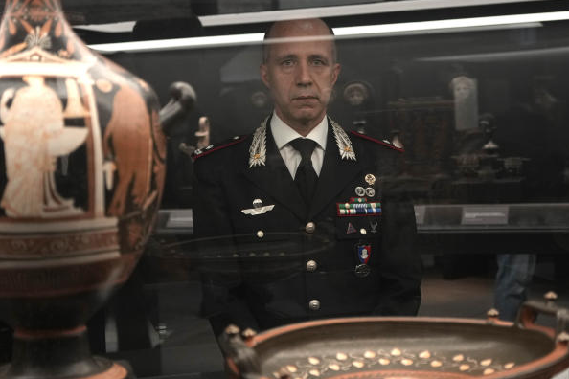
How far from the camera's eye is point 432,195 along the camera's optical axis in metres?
2.54

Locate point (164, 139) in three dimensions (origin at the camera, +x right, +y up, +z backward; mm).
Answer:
(-229, 96, -1877)

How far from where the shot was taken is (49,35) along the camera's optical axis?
1798 millimetres

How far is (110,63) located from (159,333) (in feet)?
2.77

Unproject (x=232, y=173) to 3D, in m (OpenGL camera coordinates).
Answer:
(-0.13, 0.04, -2.46)

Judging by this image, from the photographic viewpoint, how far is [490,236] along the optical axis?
258 cm

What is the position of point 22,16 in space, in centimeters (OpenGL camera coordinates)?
(-48, 32, -181)

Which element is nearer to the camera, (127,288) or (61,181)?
(61,181)

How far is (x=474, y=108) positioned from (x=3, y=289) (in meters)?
1.34

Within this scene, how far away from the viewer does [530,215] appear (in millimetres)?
2568

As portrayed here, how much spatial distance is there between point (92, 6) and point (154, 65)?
0.20 meters

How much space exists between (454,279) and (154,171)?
1.02 meters

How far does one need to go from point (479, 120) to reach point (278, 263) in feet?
2.15

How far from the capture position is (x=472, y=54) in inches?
100

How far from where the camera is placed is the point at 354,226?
8.11ft

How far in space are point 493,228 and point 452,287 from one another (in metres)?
0.21

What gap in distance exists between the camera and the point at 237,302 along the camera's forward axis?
248cm

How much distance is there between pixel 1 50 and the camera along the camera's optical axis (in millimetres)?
1785

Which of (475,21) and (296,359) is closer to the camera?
(296,359)

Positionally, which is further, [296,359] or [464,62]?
[464,62]

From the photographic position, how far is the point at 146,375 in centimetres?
244
